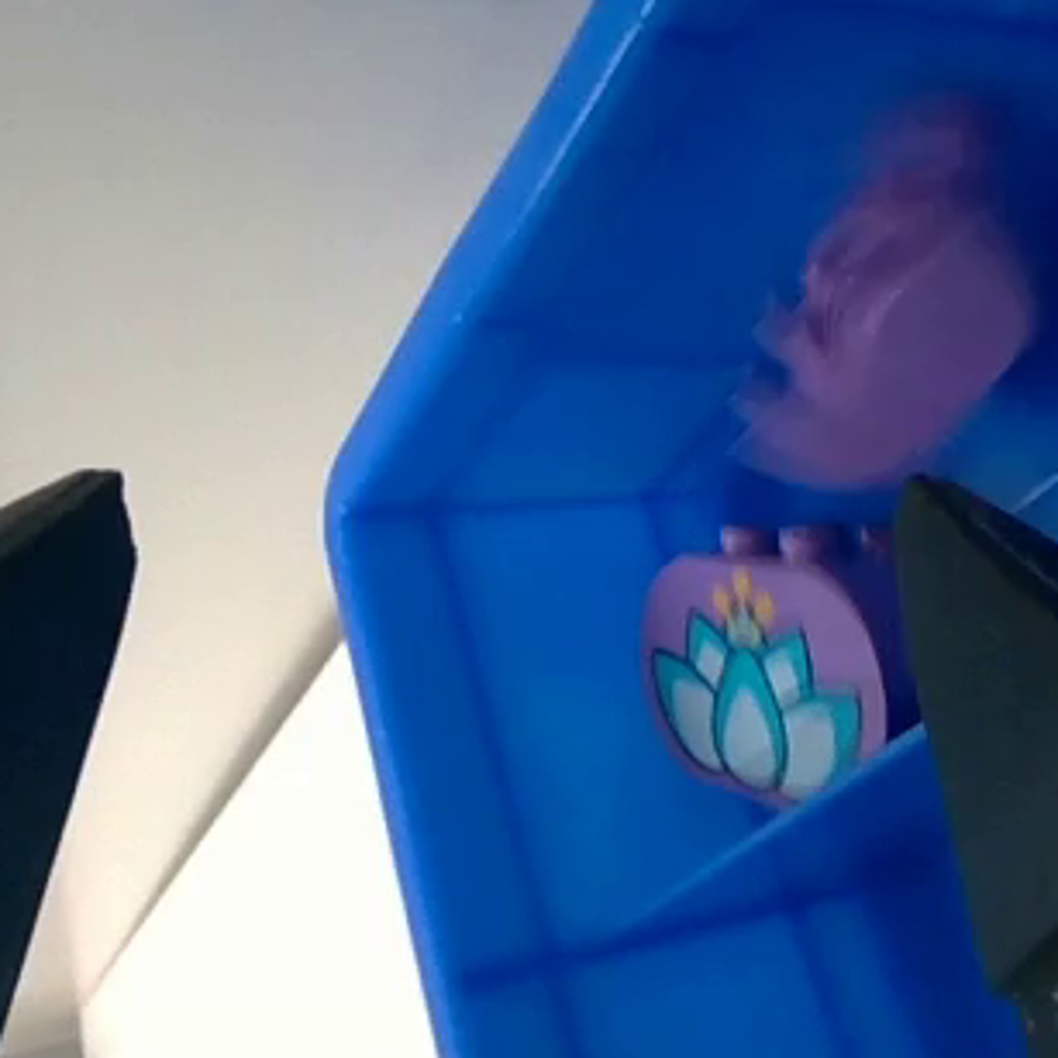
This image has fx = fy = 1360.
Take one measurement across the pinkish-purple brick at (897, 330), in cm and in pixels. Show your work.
Real span: about 5.7 cm
Endpoints: (798, 485), (993, 180)
Apparent span = sqrt((993 - 798)^2 + (485 - 180)^2) = 362 px
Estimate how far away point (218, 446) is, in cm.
36.6
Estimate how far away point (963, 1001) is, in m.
0.218
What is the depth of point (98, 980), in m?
0.858
